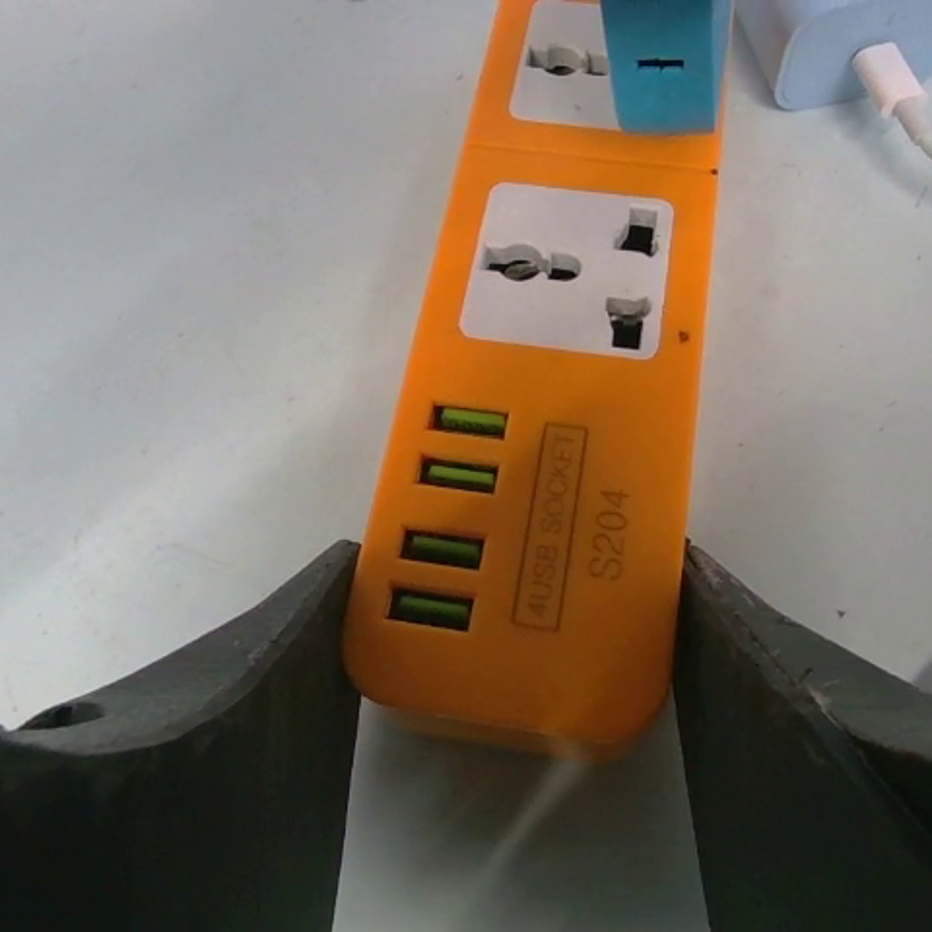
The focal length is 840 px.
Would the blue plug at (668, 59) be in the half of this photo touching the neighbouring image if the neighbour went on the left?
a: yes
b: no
b: no
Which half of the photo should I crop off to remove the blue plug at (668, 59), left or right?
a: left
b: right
b: right
